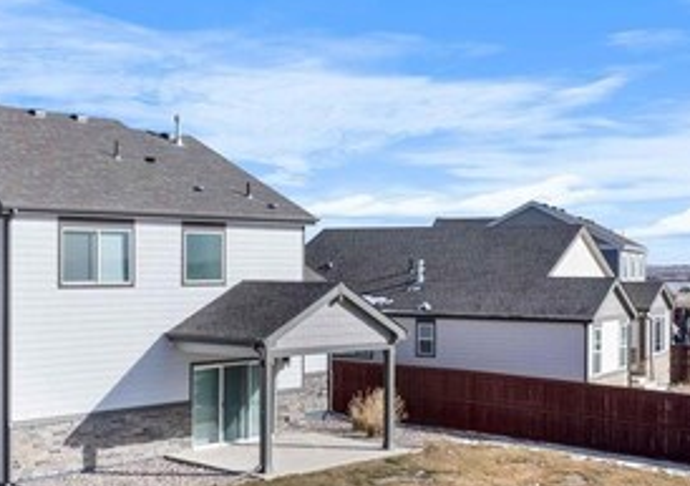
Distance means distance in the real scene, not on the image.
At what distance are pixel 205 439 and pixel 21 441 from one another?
4.87 metres

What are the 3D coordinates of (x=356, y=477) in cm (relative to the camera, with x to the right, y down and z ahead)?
(24, 496, 2030)

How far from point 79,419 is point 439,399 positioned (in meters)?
11.5

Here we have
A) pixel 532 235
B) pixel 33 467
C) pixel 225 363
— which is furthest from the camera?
pixel 532 235

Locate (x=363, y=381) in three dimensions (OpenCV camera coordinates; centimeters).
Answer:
(56, 412, 2856)

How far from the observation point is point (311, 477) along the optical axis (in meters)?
20.1

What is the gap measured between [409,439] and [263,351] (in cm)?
665

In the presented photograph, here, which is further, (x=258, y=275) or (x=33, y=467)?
(x=258, y=275)

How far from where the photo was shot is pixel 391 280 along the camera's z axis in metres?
34.7

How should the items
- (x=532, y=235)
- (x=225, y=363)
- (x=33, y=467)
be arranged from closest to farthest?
1. (x=33, y=467)
2. (x=225, y=363)
3. (x=532, y=235)

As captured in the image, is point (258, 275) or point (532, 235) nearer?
point (258, 275)

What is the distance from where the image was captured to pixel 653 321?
35833mm

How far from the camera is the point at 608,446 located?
80.3 feet

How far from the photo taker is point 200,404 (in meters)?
22.8

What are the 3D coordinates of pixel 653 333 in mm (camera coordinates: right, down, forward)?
(11430, 3387, 35840)

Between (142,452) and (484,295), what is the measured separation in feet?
46.1

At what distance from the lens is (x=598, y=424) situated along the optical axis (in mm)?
24791

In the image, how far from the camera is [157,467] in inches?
824

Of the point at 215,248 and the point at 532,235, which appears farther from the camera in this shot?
the point at 532,235

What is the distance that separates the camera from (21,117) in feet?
79.3

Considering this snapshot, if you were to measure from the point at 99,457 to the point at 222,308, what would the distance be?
4431mm

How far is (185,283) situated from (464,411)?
375 inches

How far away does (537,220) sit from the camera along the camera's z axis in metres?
52.5
